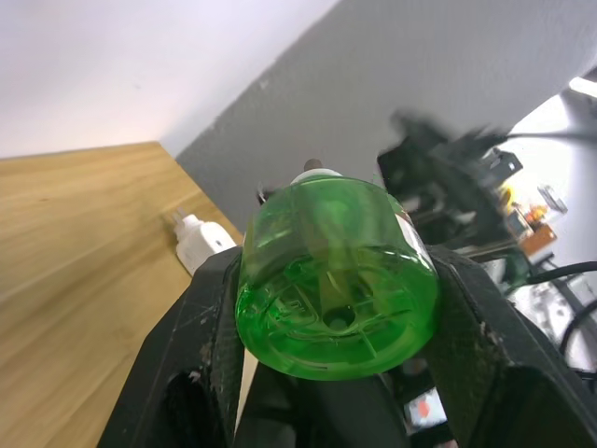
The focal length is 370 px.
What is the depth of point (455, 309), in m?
0.071
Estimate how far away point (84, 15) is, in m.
0.229
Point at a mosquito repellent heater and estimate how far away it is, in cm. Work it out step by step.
Pixel: (201, 241)
Endpoints: (175, 249), (215, 222)
Apparent size = √((215 - 175)² + (249 - 222)²) = 48 px
Actual size ≈ 5.4 cm
Depth = focal length · actual size / apparent size = 370 · 5.4 / 48 = 41.6 cm
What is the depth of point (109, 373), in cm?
24.6
